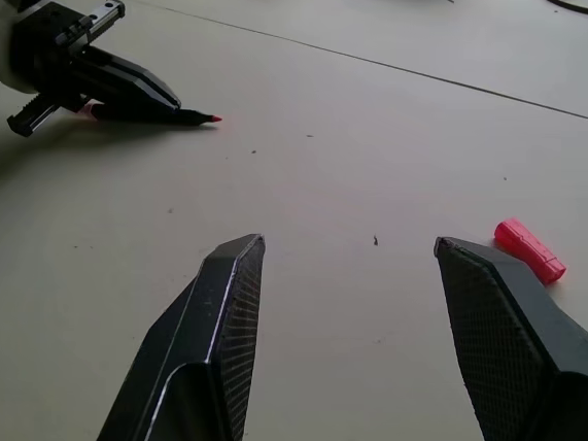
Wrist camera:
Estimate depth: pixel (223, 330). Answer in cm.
The camera is 6.4 centimetres from pixel (223, 330).

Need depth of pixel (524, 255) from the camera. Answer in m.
About 0.193 metres.

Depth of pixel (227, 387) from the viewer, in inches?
It's roughly 2.5 inches from the lens.

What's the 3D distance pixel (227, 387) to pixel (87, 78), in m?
About 0.261 metres, straight-line.

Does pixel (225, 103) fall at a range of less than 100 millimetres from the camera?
No

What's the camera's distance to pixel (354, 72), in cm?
Around 32.2 centimetres.

